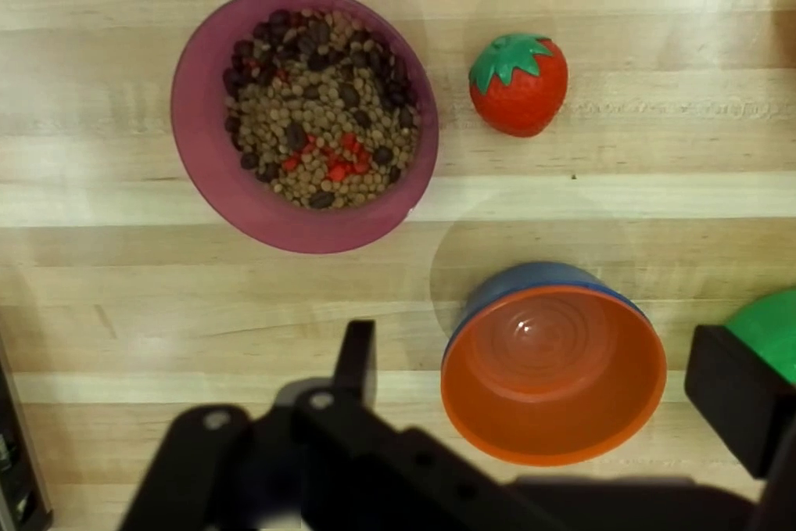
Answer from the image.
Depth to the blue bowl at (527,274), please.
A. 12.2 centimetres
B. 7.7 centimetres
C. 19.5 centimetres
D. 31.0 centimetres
D.
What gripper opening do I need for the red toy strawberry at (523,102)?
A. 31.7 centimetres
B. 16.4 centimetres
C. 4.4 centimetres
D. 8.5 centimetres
C.
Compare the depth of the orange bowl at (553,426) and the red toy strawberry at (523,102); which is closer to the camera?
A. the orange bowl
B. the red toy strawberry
B.
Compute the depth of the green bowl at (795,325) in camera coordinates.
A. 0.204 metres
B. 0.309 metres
B.
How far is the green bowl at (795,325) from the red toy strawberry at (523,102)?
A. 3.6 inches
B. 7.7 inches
B.
